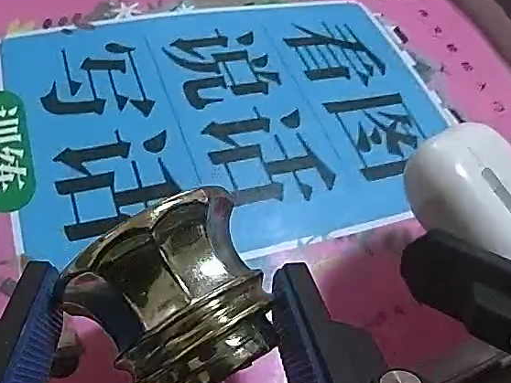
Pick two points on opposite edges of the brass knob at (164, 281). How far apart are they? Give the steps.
Actual size ≈ 3.6 cm
Edges: (127, 220), (224, 378)
Size in the image = √((224 − 127)² + (378 − 220)²) = 185 px
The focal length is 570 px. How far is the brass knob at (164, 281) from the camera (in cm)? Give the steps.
Depth = focal length × actual size / size in the image = 570 × 3.6 / 185 = 11.1 cm
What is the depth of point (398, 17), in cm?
25.2
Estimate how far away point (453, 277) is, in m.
0.117
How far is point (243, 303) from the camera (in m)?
0.103
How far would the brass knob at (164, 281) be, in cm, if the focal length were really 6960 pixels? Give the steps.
Depth = focal length × actual size / size in the image = 6960 × 3.6 / 185 = 135.4 cm
